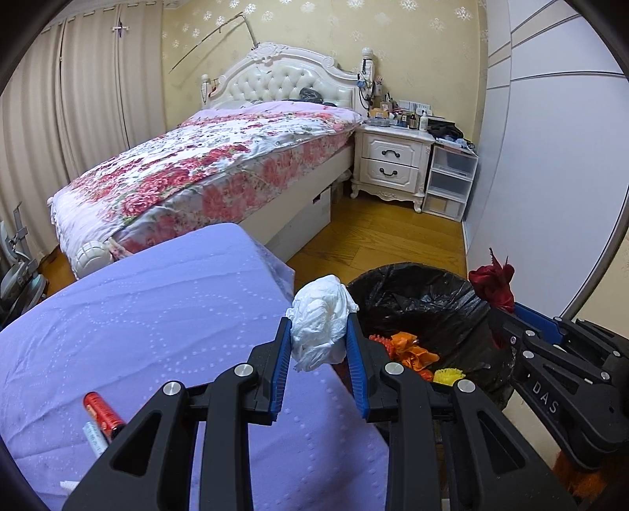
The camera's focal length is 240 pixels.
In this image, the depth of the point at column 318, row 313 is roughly 0.11 m.
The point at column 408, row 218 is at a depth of 1.56 m.
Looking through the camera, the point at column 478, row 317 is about 0.31 m away.
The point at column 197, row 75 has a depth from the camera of 1.93 m.
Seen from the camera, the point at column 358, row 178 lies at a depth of 1.64 m.
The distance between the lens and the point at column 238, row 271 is 0.25 m.
